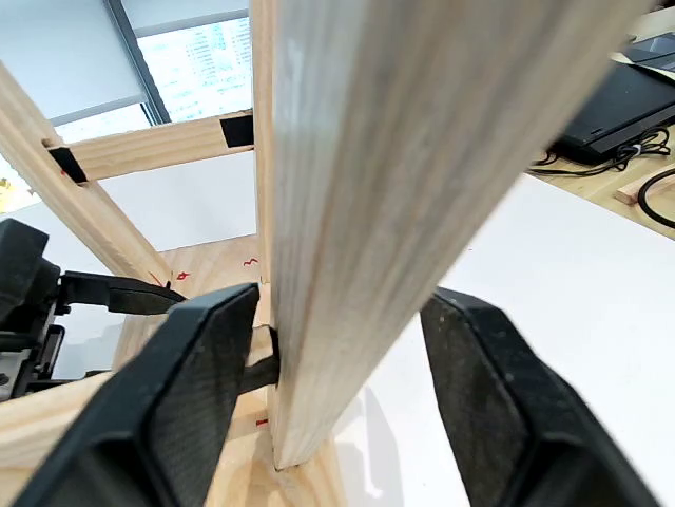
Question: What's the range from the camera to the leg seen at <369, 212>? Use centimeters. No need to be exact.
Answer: 5 centimeters

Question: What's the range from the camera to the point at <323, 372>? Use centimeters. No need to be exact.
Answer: 8 centimeters

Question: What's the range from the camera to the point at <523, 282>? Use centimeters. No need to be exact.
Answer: 27 centimeters

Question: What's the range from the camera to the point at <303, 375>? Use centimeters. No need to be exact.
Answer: 9 centimeters

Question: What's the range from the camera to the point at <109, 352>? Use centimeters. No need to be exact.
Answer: 26 centimeters

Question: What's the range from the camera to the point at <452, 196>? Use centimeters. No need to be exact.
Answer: 5 centimeters

